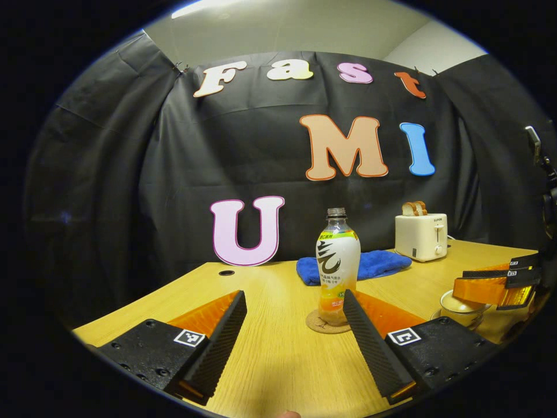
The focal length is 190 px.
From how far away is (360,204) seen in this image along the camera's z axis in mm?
651

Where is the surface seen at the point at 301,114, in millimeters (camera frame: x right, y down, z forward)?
(85, -440, 663)

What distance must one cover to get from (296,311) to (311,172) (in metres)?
0.524

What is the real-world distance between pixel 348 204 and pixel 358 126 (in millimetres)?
366

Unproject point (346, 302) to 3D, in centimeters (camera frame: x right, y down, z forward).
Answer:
(5.5, 8.8, 12.7)

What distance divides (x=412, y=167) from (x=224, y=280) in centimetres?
87.1

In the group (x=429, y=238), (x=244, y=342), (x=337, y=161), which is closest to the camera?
(x=244, y=342)

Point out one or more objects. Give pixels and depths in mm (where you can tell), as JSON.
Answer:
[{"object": "teacup", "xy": [460, 308]}, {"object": "round cork coaster", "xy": [314, 325], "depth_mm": 235}, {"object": "water bottle", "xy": [337, 265]}]

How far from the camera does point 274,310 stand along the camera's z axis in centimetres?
30.7

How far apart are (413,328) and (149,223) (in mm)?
873

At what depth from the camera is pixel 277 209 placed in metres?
0.685

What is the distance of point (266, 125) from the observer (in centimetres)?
67.8

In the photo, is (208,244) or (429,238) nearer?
(429,238)

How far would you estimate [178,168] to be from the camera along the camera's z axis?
69.4cm

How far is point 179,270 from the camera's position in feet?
2.198

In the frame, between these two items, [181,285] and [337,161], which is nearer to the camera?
[181,285]

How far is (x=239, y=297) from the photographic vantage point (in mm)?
128

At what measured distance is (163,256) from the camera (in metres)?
0.660
